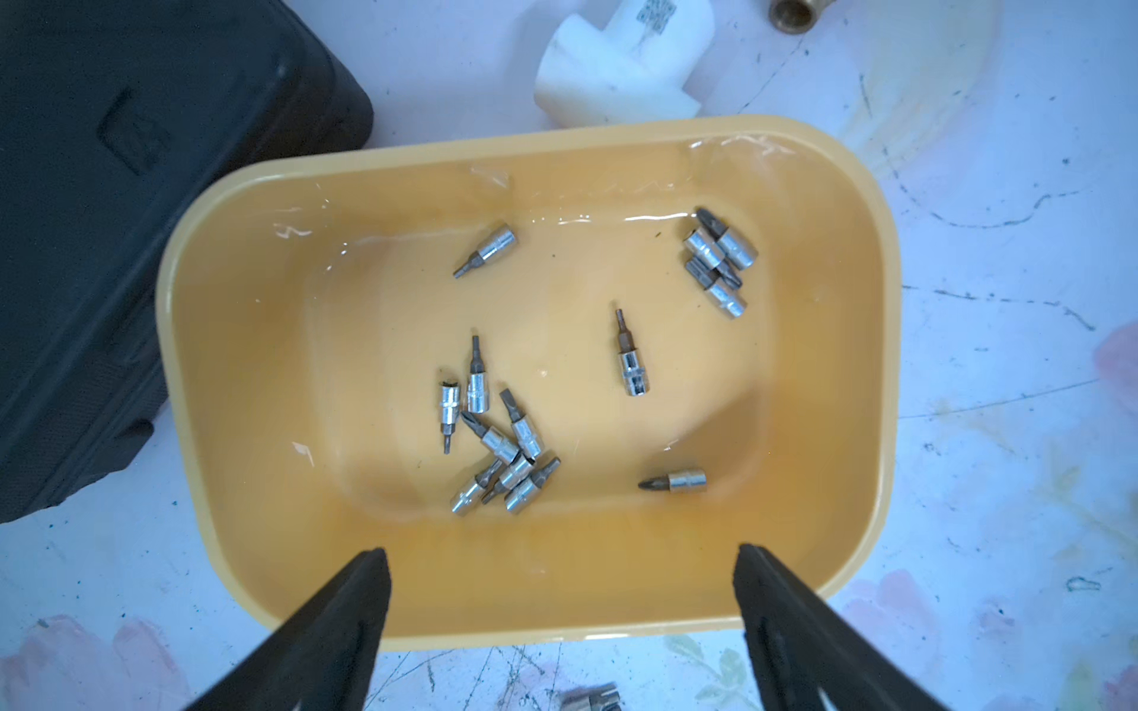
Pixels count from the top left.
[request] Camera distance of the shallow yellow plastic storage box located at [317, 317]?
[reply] The range from the camera to the shallow yellow plastic storage box located at [317, 317] is 0.190 m.
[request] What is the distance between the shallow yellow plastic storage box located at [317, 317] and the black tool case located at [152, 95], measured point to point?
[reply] The Euclidean distance from the shallow yellow plastic storage box located at [317, 317] to the black tool case located at [152, 95] measures 0.090 m.
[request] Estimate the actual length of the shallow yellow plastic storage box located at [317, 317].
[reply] In the real world, the longest dimension of the shallow yellow plastic storage box located at [317, 317] is about 0.243 m.
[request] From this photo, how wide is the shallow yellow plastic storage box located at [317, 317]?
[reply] In reality, the shallow yellow plastic storage box located at [317, 317] is 0.162 m wide.
